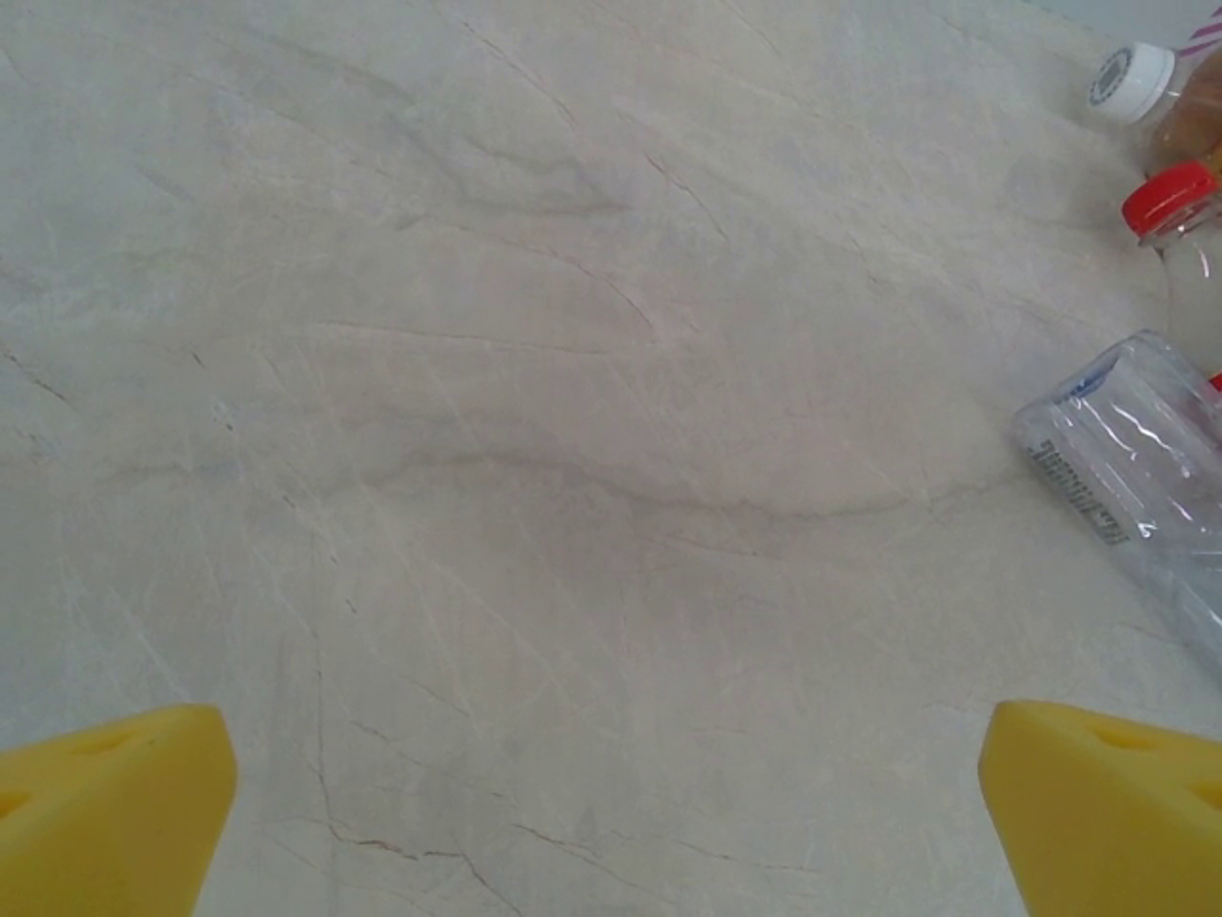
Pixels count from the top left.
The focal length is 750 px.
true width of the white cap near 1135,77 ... 1.2 in
